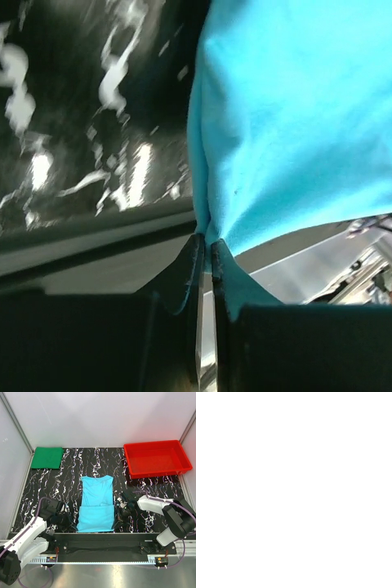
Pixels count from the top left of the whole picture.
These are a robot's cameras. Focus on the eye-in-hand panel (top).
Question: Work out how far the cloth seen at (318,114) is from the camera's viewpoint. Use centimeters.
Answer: Around 19.1cm.

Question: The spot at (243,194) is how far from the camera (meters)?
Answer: Maybe 0.166m.

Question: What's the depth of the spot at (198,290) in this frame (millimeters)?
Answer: That's 81mm.

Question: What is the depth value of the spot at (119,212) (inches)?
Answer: 7.2in, roughly.

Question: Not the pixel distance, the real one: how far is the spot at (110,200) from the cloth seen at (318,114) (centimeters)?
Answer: Approximately 13.3cm.

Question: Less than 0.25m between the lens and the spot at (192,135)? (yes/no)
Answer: Yes.

